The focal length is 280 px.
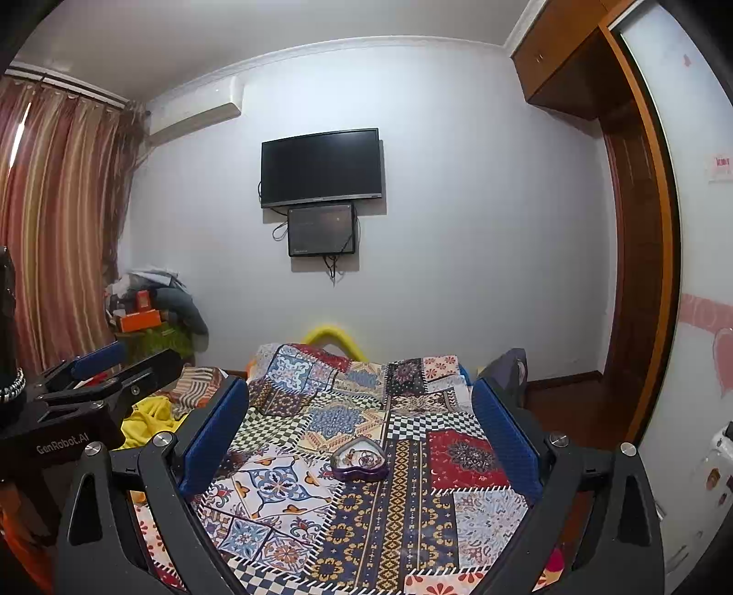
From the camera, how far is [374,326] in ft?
5.60

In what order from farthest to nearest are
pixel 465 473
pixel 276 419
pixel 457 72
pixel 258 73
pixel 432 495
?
1. pixel 258 73
2. pixel 457 72
3. pixel 276 419
4. pixel 465 473
5. pixel 432 495

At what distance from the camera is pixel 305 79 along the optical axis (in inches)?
58.05

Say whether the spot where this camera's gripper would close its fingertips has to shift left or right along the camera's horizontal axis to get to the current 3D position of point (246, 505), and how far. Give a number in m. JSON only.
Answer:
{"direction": "left", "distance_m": 0.169}

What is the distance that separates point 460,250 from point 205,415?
166.8 cm

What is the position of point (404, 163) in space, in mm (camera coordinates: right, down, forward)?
(284, -832, 1525)

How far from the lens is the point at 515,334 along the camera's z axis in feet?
5.33

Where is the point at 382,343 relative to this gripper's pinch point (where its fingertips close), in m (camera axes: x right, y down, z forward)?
(0.153, 0.213, 1.592)

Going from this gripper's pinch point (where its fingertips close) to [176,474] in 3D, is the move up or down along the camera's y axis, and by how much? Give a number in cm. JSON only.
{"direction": "down", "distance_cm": 1.7}

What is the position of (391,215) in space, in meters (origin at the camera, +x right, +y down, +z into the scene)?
(0.203, -0.510, 1.588)

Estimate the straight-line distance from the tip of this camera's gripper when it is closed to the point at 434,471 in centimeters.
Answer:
41.2

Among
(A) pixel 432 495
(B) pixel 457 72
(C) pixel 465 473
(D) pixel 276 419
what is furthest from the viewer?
(B) pixel 457 72

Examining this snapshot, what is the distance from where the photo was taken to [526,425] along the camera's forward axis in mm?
75

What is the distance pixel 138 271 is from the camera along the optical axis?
149.0 cm

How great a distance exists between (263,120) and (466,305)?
5.920ft

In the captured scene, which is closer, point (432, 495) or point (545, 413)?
point (432, 495)

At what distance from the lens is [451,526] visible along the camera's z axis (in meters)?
0.28

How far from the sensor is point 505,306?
5.250ft

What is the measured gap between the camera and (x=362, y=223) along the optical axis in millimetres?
1614

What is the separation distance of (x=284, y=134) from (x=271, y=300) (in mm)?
1096

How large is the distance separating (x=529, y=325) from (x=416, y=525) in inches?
66.00

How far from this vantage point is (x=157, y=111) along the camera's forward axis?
1476 mm

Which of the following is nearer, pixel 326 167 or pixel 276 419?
pixel 276 419

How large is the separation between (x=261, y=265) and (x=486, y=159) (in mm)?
1572

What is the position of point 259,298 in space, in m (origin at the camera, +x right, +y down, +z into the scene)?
(-0.632, -0.027, 1.754)

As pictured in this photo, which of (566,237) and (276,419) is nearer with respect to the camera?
(276,419)

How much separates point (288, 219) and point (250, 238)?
1.042 ft
